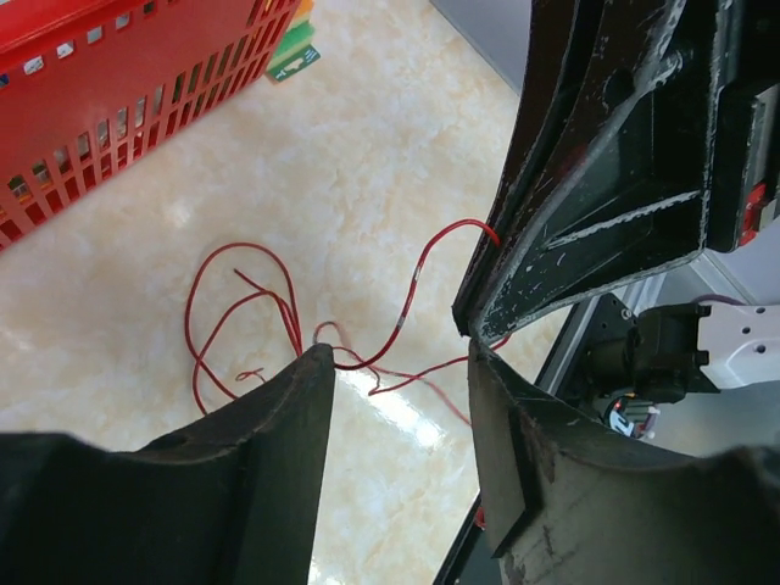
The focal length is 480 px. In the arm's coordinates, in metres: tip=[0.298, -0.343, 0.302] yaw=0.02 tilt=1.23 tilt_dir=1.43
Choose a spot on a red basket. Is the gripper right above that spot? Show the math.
Red basket: at (104, 78)
Where the gripper would land: (262, 414)
Offset right in the image ≈ -0.123 m
Offset up in the image ≈ 0.158 m
Image right, in the arm's axes = (cos(yaw), sin(yaw)) = (cos(0.02), sin(0.02)) = (1.000, 0.020)
Image up, in the arm's axes = (-sin(yaw), cos(yaw)) = (-0.020, 1.000)
Move = offset right × image right + offset up × image up = -0.123 × (1.000, 0.020) + 0.158 × (-0.020, 1.000) = (-0.126, 0.156) m
New position = tip + move = (0.298, -0.343) + (-0.126, 0.156) = (0.172, -0.187) m
Length of the move = √((-0.126)² + 0.156²) = 0.201 m
Lined up (within 0.02 m)? 0.201 ≥ 0.02, so no
